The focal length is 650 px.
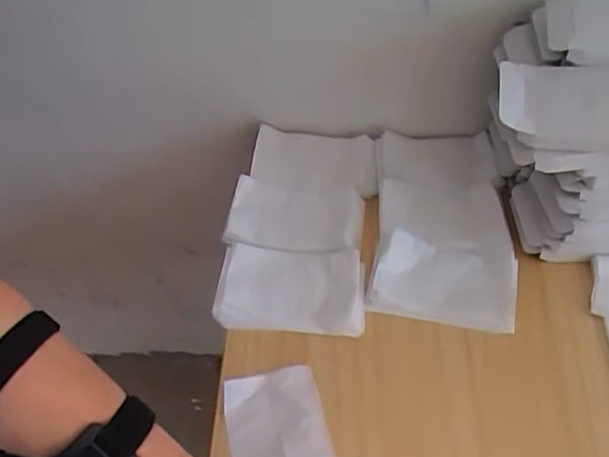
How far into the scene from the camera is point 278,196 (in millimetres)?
636

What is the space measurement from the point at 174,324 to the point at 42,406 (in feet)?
2.174

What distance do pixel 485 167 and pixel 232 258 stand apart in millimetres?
278

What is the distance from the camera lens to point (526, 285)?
584 mm

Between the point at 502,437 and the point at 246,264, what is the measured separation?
0.885 feet

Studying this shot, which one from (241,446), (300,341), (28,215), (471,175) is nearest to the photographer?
(241,446)

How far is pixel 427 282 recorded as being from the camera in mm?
585

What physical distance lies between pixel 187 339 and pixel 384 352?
1.723 feet

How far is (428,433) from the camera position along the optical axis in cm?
52.5

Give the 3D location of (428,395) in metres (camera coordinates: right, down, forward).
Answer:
(0.104, 0.140, 0.537)

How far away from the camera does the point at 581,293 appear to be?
22.72 inches

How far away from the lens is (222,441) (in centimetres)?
51.0

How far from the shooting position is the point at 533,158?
0.505 meters

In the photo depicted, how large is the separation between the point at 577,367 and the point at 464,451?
119 mm

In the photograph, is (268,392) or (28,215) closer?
(268,392)

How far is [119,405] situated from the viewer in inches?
14.40

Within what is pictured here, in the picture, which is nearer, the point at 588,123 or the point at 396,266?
the point at 588,123

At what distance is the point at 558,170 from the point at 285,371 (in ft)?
0.909

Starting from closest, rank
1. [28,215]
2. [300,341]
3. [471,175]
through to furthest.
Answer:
1. [300,341]
2. [471,175]
3. [28,215]

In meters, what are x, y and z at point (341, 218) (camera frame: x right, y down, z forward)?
(0.035, -0.010, 0.608)

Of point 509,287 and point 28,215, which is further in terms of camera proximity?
point 28,215

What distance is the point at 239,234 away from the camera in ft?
2.035

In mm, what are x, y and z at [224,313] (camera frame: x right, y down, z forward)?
(-70, 75, 577)
